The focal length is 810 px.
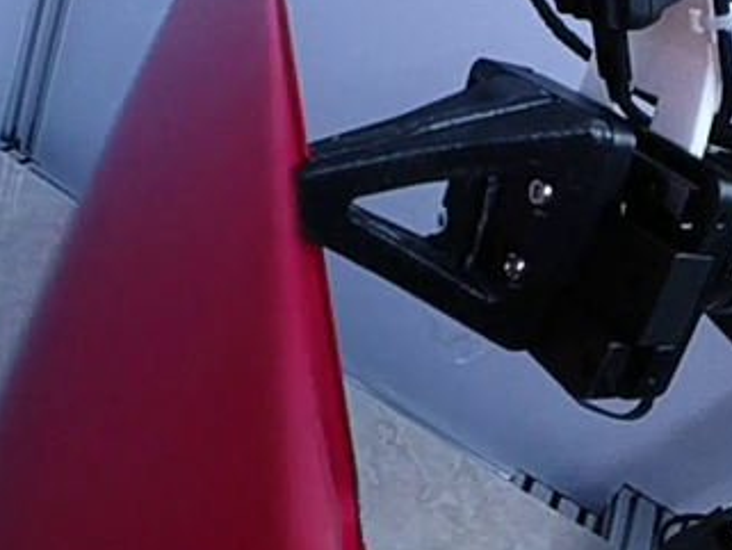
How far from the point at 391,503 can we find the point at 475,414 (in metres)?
0.195

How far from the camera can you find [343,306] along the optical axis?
77.9cm

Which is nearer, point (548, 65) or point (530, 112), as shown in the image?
point (530, 112)

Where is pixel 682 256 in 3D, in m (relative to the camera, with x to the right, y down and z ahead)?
(0.077, -0.004, 0.185)

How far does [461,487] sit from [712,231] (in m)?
0.487

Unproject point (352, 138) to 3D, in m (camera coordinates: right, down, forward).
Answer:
(-0.003, -0.033, 0.192)

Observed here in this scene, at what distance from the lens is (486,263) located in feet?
0.680

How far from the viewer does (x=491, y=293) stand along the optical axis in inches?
8.07

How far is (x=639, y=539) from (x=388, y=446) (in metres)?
0.246

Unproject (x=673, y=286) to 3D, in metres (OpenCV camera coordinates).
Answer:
(0.075, 0.003, 0.188)

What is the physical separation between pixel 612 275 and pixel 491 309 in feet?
0.106

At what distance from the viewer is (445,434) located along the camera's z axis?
776mm

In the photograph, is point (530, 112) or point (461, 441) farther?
point (461, 441)

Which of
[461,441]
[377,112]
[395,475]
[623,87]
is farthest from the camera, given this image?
[461,441]

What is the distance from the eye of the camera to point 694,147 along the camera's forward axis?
0.662 ft

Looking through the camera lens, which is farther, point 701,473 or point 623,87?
point 701,473

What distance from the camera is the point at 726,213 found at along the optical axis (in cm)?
18.7

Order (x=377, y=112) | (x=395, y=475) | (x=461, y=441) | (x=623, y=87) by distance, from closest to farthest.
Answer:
(x=623, y=87) < (x=395, y=475) < (x=377, y=112) < (x=461, y=441)

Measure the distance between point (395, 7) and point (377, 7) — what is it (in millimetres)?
16

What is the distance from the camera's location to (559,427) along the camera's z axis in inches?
28.88

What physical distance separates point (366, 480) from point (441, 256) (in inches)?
16.72

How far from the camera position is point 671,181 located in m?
0.191

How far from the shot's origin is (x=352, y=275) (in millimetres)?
763
